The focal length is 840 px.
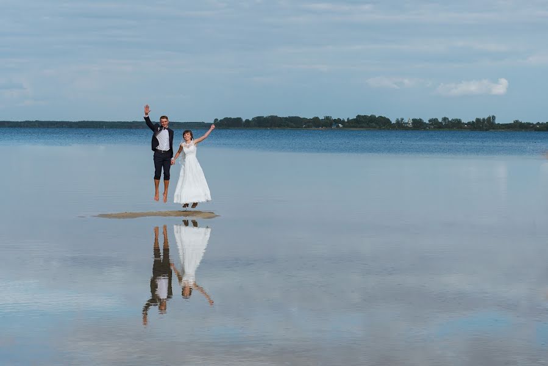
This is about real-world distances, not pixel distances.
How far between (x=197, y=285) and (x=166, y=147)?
10.7 m

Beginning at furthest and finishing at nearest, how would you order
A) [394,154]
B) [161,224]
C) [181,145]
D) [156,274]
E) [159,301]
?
[394,154] → [181,145] → [161,224] → [156,274] → [159,301]

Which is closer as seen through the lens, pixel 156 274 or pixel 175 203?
pixel 156 274

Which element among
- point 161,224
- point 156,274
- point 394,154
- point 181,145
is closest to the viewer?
point 156,274

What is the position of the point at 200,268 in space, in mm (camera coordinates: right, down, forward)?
(-971, 1128, 11125)

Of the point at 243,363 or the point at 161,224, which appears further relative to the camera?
the point at 161,224

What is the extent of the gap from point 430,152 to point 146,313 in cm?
6902

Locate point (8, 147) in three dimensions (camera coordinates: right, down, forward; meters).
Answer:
(-23.19, -3.12, 73.31)

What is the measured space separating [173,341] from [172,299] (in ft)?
5.86

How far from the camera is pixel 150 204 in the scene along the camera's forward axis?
66.9 ft

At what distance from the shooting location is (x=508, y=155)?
6744 cm

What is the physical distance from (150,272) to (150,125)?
33.9 ft

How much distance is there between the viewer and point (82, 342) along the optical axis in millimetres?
7324

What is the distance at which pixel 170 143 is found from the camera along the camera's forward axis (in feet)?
66.4

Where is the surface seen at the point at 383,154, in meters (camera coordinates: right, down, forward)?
(9.04, -2.40, 69.50)

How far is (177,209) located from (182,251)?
6.94m

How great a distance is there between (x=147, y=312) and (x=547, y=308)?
13.6 ft

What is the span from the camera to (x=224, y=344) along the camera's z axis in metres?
7.28

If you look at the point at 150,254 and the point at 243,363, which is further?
the point at 150,254

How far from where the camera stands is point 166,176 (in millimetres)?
20703

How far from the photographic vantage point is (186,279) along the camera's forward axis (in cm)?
1035

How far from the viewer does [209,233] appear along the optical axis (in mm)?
14891
